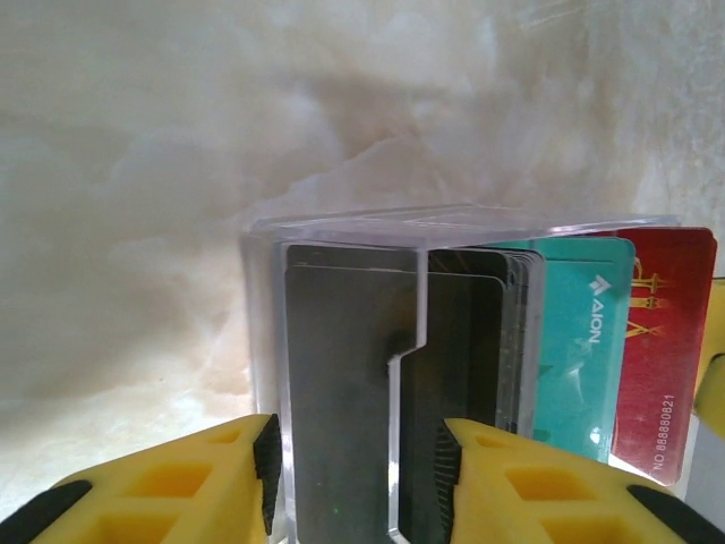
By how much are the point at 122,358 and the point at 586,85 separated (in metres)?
0.230

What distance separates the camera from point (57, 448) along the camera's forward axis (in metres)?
0.098

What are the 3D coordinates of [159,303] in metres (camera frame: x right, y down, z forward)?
(-0.047, 0.007, 0.106)

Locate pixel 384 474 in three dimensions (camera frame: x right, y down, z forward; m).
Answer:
(0.007, 0.047, 0.105)

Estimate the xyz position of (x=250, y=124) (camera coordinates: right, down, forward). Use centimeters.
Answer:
(-2.7, -3.9, 11.3)

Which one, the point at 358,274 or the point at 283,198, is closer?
the point at 358,274

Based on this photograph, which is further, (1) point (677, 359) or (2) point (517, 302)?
(1) point (677, 359)

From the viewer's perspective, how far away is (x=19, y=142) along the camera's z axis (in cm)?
8.5

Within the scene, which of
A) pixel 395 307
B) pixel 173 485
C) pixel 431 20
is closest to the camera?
pixel 173 485

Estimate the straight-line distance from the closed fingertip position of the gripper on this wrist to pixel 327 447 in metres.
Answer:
0.020

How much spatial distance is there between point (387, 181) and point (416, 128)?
22 mm

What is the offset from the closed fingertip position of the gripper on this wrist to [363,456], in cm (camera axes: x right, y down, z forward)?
(0.1, 0.9, 1.2)

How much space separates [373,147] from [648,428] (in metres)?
0.129

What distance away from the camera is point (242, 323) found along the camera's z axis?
121mm

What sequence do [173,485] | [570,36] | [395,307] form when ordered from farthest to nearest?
[570,36]
[395,307]
[173,485]

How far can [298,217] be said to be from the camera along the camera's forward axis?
4.98 inches

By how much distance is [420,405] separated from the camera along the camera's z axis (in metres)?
0.104

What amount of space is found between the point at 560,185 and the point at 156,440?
20.0 centimetres

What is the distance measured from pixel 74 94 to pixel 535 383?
119 millimetres

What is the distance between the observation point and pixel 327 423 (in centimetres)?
10.9

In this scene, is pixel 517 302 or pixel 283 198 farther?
pixel 283 198

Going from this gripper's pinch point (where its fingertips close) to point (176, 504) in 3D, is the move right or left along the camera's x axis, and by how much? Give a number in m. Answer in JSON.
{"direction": "left", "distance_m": 0.024}

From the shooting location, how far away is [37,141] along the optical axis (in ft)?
0.285

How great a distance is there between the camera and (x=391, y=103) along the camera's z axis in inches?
5.55

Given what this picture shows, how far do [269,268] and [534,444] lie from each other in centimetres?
7.9

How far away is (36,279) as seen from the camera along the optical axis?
9.0cm

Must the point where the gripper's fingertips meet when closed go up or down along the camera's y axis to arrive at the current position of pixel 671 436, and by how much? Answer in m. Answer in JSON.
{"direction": "down", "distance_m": 0.019}
